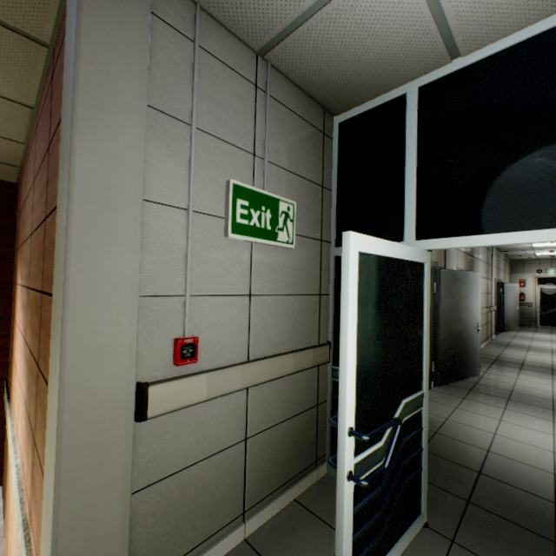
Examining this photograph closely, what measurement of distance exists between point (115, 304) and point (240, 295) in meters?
0.75

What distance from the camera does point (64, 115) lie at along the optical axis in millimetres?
1313

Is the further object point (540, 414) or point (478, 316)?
point (478, 316)

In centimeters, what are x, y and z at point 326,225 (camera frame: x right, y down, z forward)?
(44, -48, 256)

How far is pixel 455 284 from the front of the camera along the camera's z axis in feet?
16.7

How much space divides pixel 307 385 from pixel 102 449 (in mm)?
1535

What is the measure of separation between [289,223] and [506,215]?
1395mm

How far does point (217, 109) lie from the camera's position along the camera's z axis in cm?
172

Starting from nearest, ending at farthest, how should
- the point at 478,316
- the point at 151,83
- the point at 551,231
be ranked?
the point at 151,83
the point at 551,231
the point at 478,316

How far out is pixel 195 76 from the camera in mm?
1575

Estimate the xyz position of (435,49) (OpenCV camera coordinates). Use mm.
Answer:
(1051, -1520, 1853)

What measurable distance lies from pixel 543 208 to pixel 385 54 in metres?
1.42

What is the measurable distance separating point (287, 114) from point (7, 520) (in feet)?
18.5

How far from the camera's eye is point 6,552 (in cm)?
335

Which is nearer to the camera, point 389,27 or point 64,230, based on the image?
point 64,230

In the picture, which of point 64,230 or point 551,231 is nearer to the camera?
point 64,230

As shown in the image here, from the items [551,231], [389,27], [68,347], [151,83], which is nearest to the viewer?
[68,347]

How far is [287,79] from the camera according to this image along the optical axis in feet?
7.13

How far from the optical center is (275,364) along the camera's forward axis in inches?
79.4

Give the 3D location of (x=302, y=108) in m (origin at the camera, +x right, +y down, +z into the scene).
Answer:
(0.21, -1.41, 2.31)

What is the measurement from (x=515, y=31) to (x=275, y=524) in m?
3.59

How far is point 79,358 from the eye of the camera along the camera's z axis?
119cm

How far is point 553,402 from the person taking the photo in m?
4.29
